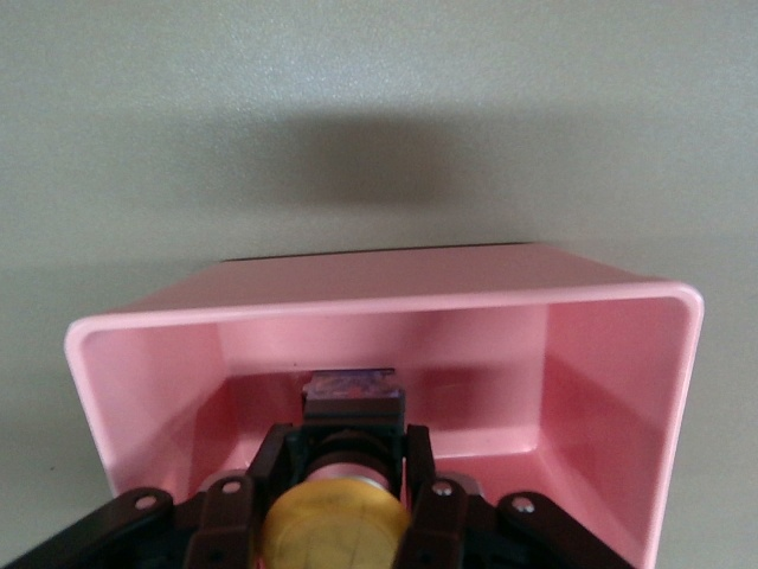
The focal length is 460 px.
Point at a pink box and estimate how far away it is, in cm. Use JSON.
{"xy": [540, 358], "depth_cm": 18.9}
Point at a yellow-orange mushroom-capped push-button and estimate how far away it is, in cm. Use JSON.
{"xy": [340, 522], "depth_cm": 10.9}
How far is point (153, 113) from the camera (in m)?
0.155
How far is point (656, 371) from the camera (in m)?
0.120
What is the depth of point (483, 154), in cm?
16.4
